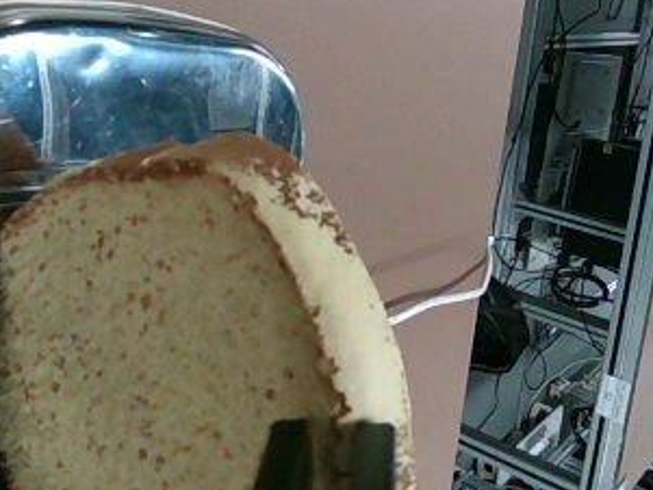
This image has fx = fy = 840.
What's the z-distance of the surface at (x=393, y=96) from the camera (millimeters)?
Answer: 636
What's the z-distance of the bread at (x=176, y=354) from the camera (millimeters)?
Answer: 179
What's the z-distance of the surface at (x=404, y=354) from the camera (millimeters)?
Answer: 756
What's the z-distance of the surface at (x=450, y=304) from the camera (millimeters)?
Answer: 801
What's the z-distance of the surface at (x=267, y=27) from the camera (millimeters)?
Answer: 511
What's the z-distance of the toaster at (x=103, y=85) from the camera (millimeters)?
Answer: 218
